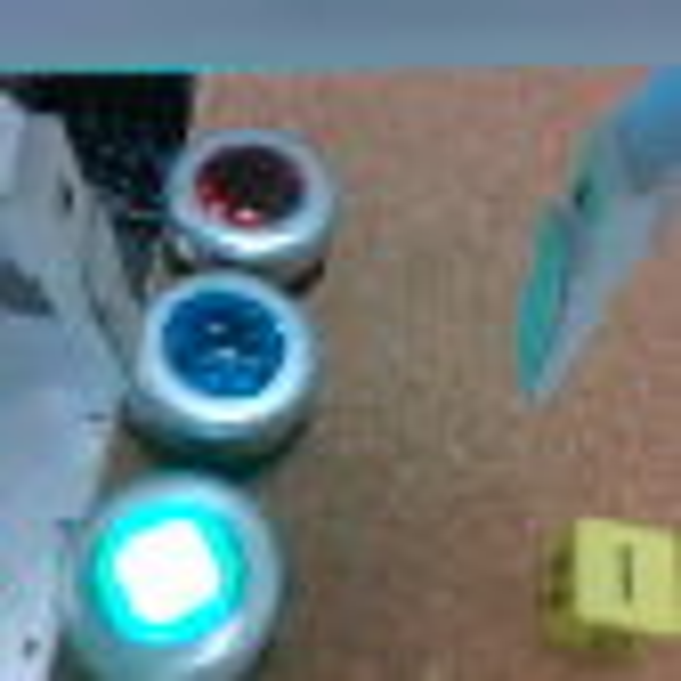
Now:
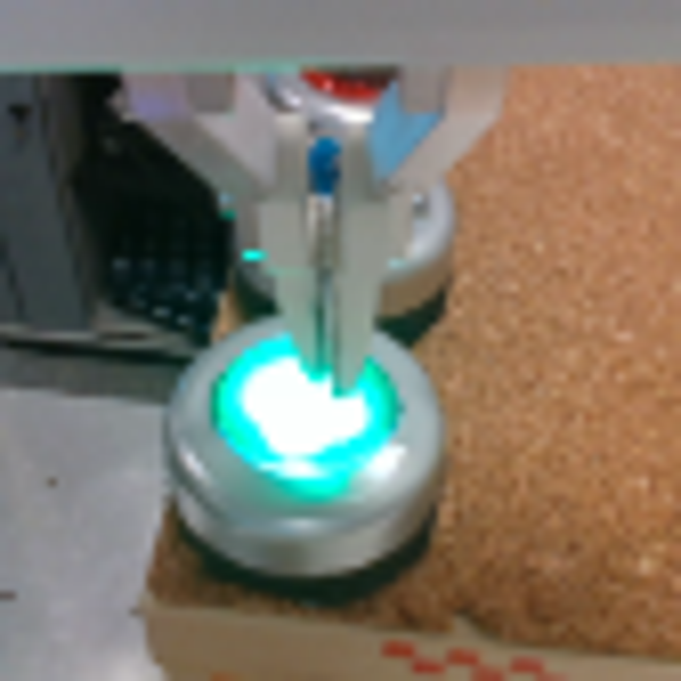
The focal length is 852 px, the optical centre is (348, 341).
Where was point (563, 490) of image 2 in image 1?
[382, 606]
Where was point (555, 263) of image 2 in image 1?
[411, 372]
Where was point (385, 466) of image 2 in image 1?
[227, 633]
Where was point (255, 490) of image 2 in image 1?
[121, 655]
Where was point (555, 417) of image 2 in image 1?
[387, 535]
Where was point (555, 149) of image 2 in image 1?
[431, 241]
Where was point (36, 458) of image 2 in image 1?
out of view
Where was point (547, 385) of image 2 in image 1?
[385, 502]
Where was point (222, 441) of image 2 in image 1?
[97, 611]
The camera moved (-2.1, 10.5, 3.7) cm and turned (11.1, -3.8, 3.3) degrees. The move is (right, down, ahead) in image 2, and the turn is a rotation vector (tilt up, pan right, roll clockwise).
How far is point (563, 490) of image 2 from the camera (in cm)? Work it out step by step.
In image 1: (382, 606)
Lens distortion: small
With the camera's turn undone = (382, 606) rotated by (-11.1, 3.8, -3.3) degrees = (466, 799)
Parallax in y = 799 - 490 = 309 px
Pixels from centre = 799 - 341 = 458 px
Depth = (focal length · move down - pixels from centre · move ahead) / parallax = (852 · 10.5 - 458 · 3.7) / 309 = (8946 - 1694.6) / 309 = 7251.4 / 309 = 23.5 cm
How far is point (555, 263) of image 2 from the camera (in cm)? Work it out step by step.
In image 1: (411, 372)
Lens distortion: small
With the camera's turn undone = (411, 372) rotated by (-11.1, 3.8, -3.3) degrees = (477, 536)
Parallax in y = 536 - 263 = 273 px
Pixels from centre = 536 - 341 = 195 px
Depth = (focal length · move down - pixels from centre · move ahead) / parallax = (852 · 10.5 - 195 · 3.7) / 273 = (8946 - 721.5) / 273 = 8224.5 / 273 = 30.1 cm
